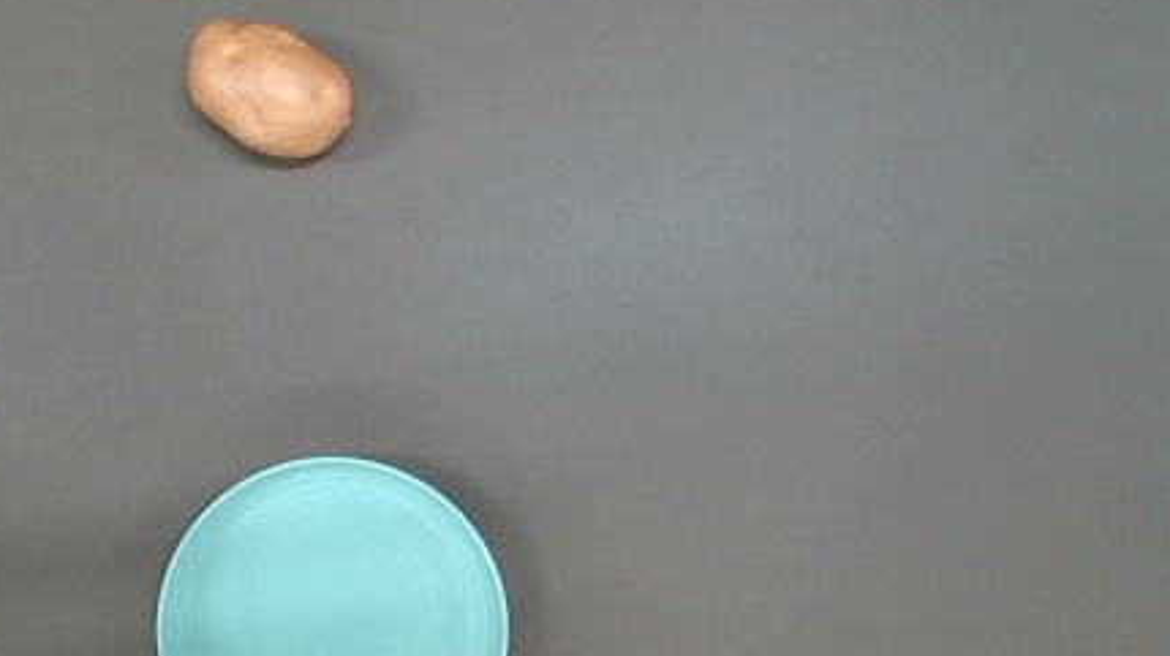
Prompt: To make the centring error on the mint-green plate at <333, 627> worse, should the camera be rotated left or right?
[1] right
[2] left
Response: [1]

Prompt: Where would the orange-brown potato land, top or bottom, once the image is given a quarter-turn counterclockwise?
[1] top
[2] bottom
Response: [2]

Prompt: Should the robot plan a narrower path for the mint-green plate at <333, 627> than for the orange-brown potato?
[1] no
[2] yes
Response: [1]

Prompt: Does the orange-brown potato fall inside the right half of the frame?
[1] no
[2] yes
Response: [1]

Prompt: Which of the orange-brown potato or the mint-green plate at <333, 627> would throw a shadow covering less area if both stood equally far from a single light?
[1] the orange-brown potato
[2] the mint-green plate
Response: [1]

